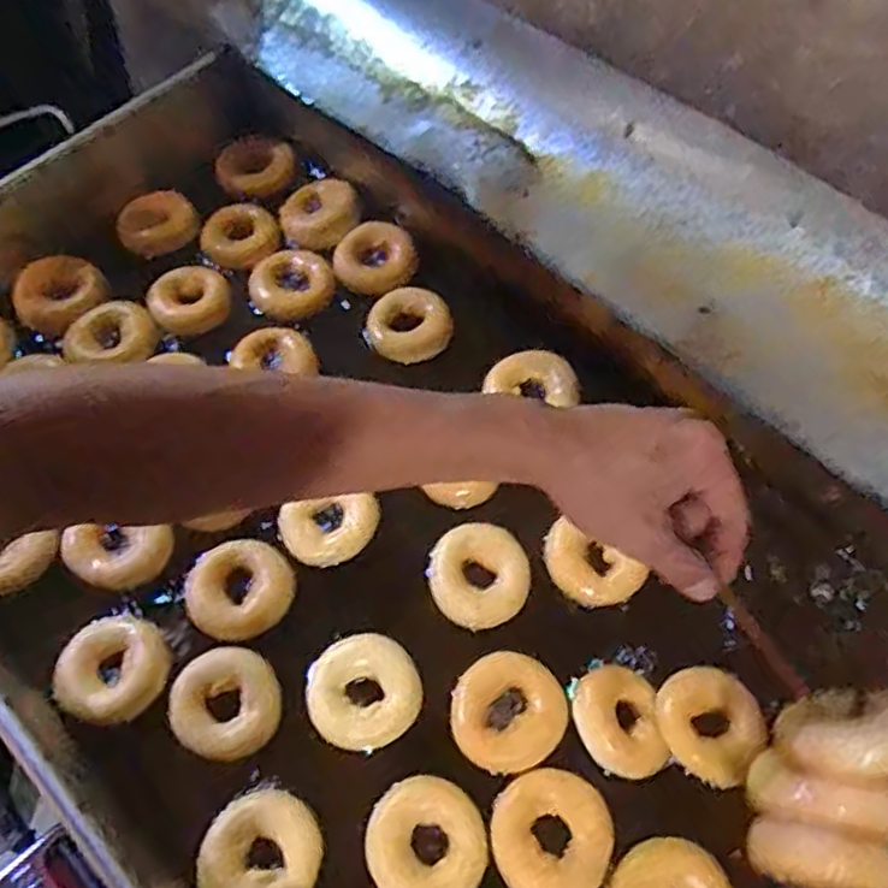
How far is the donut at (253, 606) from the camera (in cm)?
57.0
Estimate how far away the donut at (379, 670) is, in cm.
53.0
